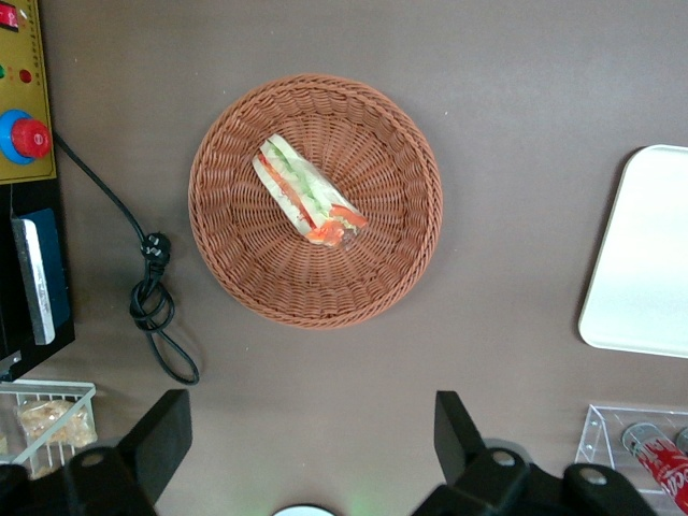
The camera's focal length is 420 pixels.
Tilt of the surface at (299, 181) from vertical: 43°
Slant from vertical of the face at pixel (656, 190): 89°
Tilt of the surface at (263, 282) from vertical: 34°
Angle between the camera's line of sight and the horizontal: 74°
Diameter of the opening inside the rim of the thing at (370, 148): 0.272 m
